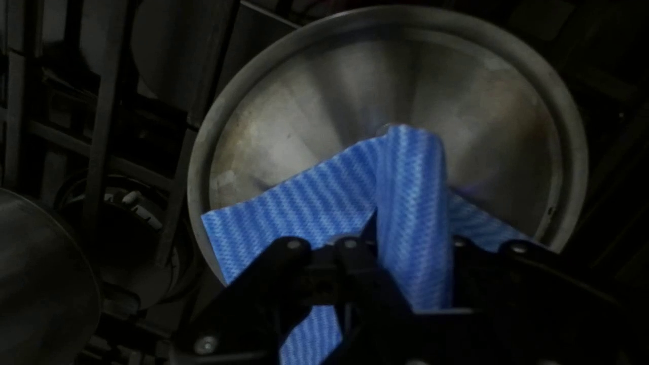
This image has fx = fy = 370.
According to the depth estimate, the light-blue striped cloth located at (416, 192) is 129 mm from the camera.
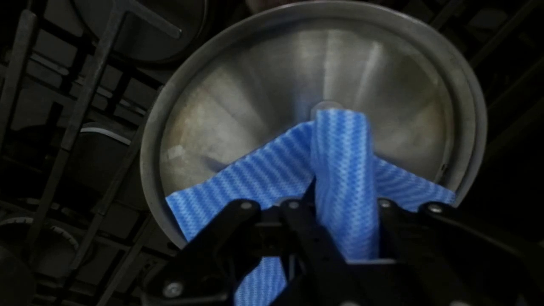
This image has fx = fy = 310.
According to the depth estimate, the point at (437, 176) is 197 mm from the camera.
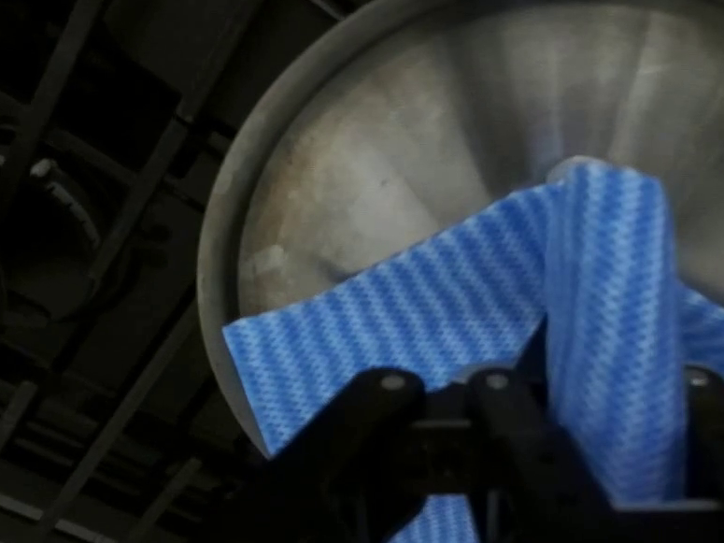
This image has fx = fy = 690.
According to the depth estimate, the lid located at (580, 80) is 171 mm from the camera.
